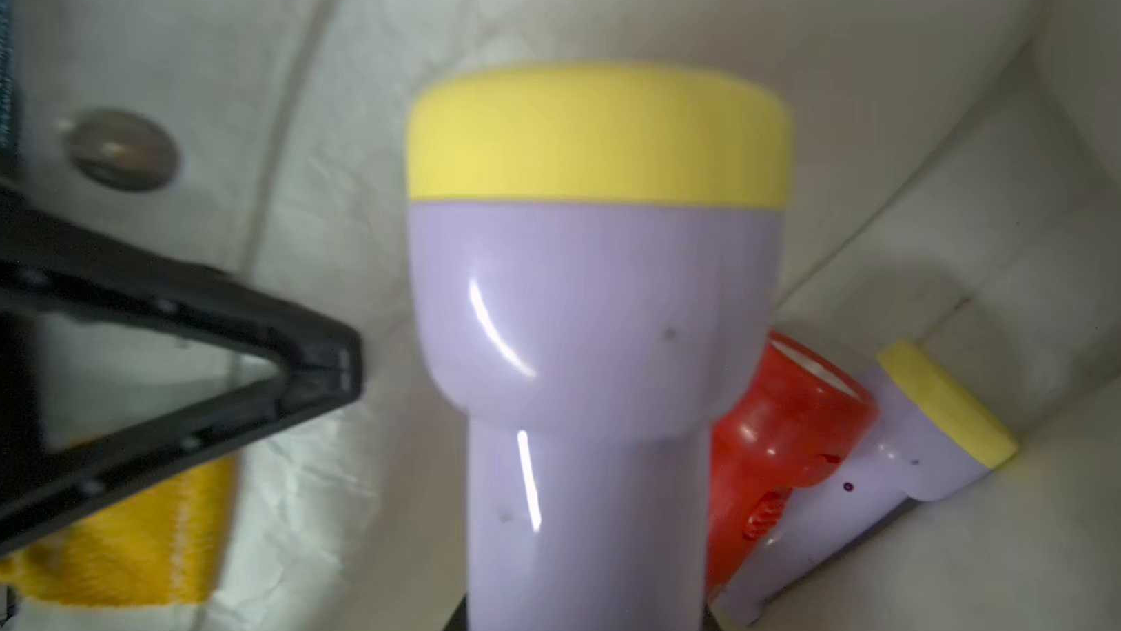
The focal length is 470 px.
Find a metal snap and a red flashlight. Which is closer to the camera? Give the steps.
Metal snap: pixel (120, 149), depth ≈ 6.9 cm
Red flashlight: pixel (786, 432), depth ≈ 14.3 cm
Compare the depths: 6.9 < 14.3
Answer: metal snap
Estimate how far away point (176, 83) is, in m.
0.07
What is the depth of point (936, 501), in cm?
15.8
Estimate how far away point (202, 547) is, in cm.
10.8
